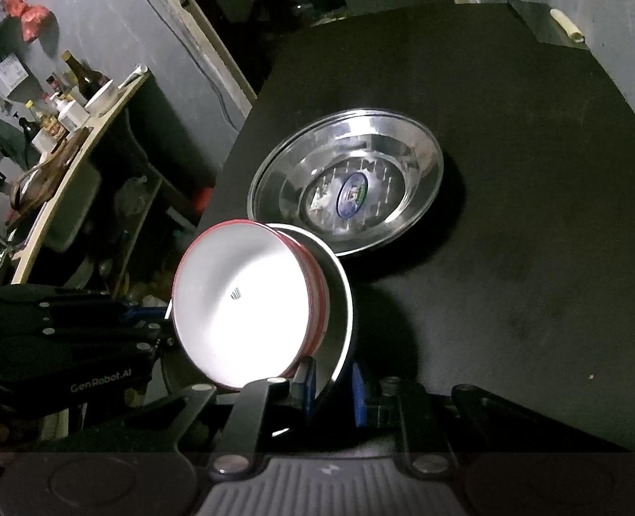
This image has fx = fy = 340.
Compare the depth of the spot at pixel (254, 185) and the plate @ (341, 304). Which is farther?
That would be the spot at pixel (254, 185).
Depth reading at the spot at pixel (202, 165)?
About 132.4 cm.
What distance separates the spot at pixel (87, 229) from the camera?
Close to 97.1 cm.
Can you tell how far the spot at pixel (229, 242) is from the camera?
Roughly 17.5 cm from the viewpoint.
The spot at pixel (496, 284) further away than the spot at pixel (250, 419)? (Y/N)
Y
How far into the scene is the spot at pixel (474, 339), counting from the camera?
19.8 cm or so.
